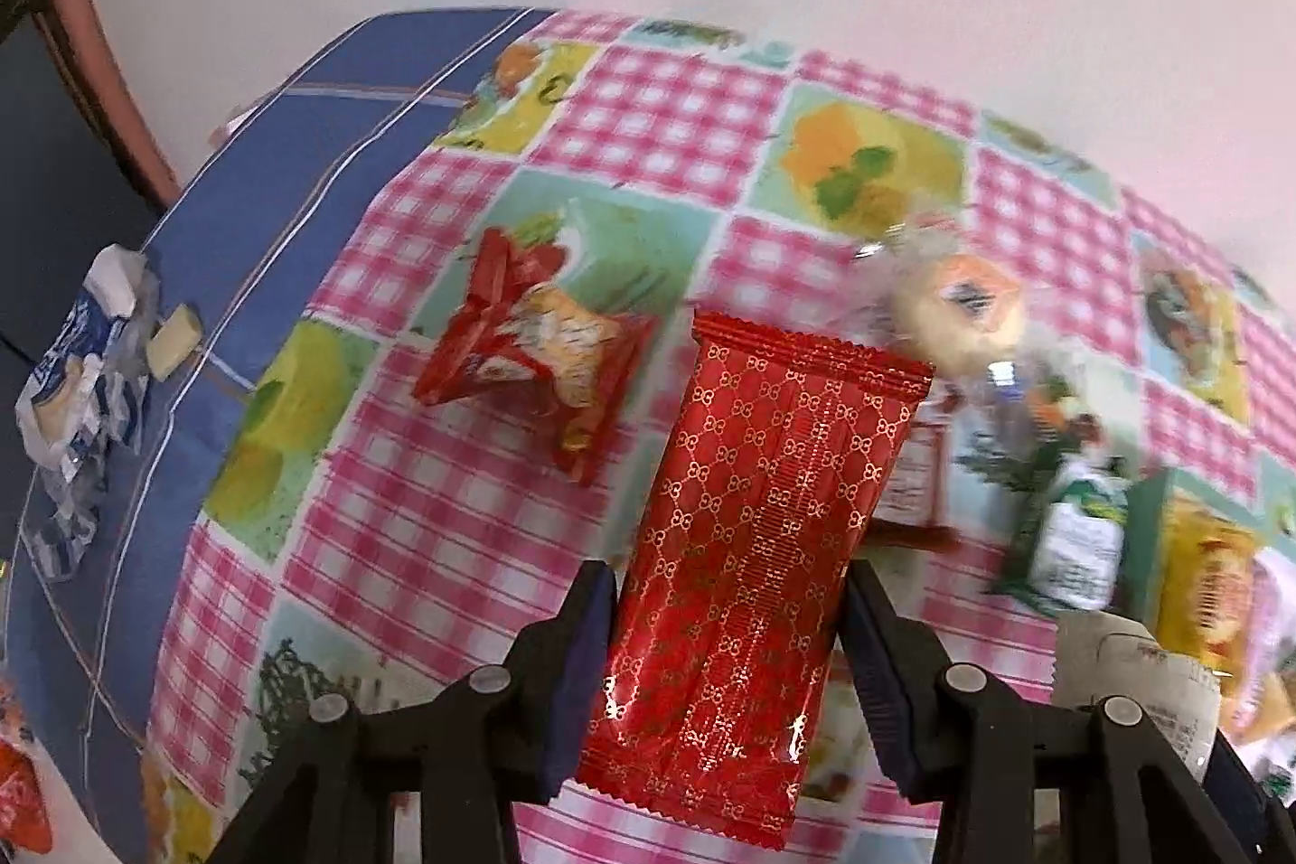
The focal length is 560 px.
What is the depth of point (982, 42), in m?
0.27
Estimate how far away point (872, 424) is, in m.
0.12
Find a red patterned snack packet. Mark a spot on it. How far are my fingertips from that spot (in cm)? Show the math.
Where the fingertips would meet: pixel (719, 577), depth ~ 13.1 cm
Red patterned snack packet: pixel (791, 428), depth ~ 12.1 cm
Forward = object depth - fingertip depth = 12.1 - 13.1 = -1.0 cm
Right of the fingertips ~ 1.6 cm
Down from the fingertips ~ -3.5 cm
Straight-line distance = sqrt(forward**2 + right**2 + down**2) = sqrt((-1.0)**2 + 1.6**2 + (-3.5)**2) = 4.0 cm
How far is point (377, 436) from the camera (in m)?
0.20
